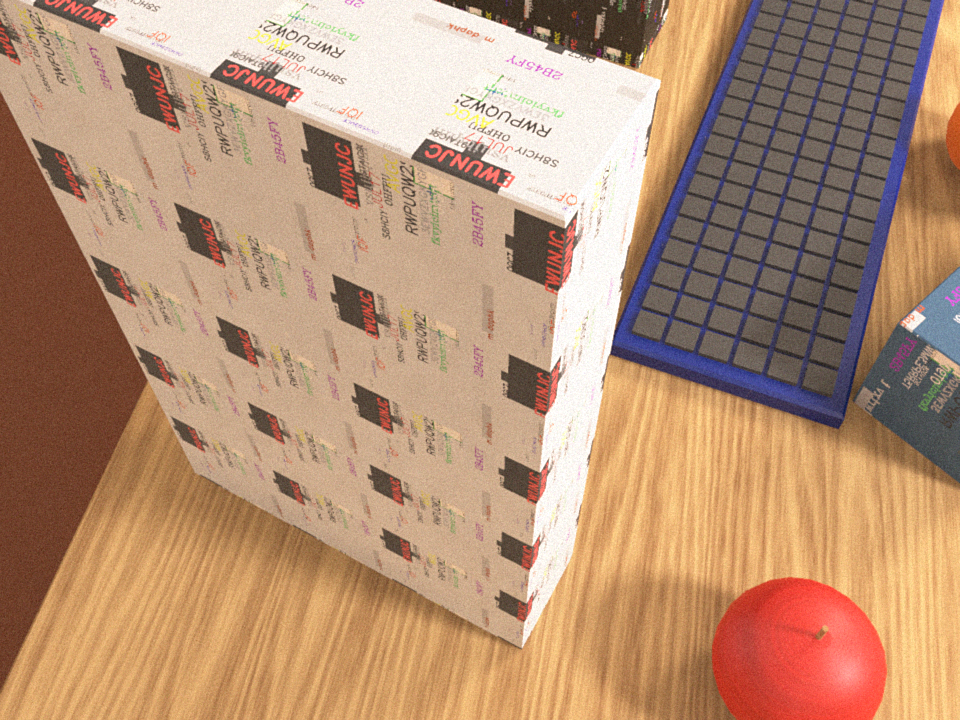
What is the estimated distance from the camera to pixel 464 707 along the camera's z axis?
1.496ft

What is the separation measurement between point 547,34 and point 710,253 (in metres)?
0.229

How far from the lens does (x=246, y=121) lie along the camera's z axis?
0.256m

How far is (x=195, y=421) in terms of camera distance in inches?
18.07

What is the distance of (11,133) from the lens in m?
1.902

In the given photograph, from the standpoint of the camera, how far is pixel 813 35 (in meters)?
0.695

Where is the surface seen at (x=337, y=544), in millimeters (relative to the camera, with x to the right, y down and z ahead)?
(-70, 91, 491)

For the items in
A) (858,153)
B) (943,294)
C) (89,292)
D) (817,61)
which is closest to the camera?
(943,294)

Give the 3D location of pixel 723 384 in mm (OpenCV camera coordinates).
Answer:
(133, 13, 544)

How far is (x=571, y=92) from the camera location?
0.245 m

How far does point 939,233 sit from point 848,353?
129mm

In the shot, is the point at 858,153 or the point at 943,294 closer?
the point at 943,294

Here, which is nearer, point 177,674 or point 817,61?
point 177,674

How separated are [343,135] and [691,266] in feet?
1.237

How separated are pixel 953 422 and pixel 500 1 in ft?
1.370

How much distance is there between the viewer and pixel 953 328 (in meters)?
0.484

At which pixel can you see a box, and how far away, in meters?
(355,260), 0.281 meters

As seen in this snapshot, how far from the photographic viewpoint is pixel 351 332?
315 mm
